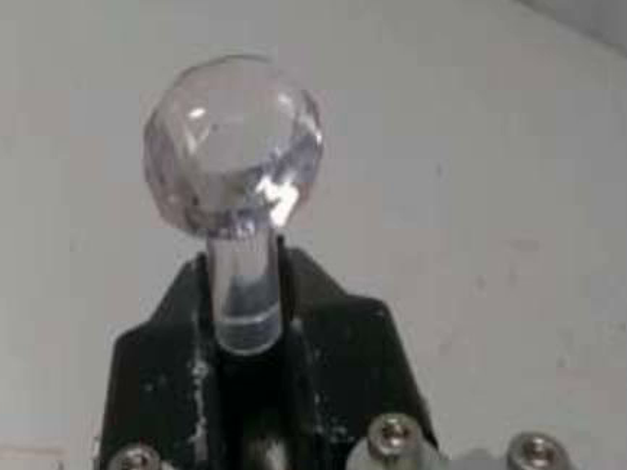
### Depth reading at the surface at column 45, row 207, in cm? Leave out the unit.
25.7

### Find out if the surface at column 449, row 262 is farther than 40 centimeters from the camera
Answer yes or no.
no

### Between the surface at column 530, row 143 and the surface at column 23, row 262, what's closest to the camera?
surface at column 23, row 262

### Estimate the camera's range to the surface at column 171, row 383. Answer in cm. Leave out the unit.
9.6

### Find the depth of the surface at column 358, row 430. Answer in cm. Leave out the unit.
8.8

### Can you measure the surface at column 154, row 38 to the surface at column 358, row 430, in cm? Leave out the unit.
30.1

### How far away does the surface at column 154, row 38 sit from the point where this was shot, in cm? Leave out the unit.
35.9

